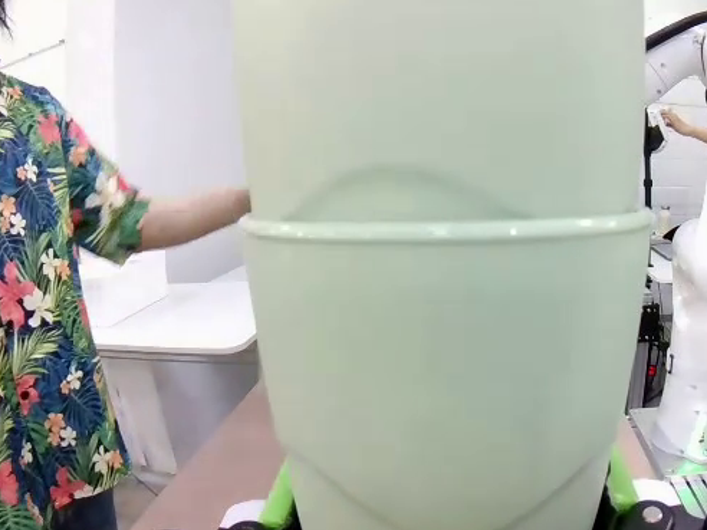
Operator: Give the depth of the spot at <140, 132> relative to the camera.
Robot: 203.4 cm.
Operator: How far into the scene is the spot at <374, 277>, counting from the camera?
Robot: 6.6 cm.
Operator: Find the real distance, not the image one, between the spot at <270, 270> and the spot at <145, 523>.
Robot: 58.5 cm.
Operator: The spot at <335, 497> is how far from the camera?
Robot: 8.1 cm.
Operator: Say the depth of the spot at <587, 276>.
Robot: 6.5 cm.
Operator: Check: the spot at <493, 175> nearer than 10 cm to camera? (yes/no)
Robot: Yes.
